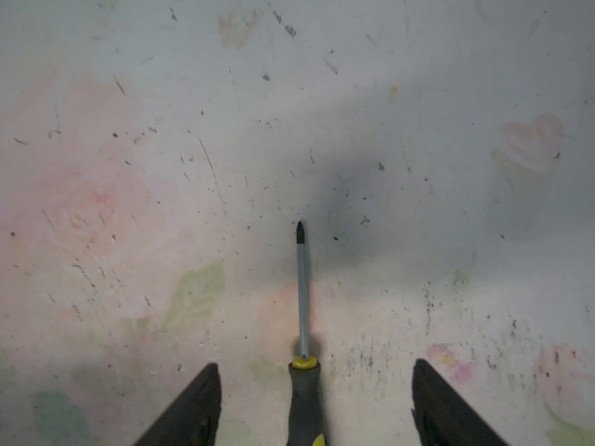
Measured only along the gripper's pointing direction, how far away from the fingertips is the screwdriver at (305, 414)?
~0.020m
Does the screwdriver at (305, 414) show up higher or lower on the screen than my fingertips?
lower
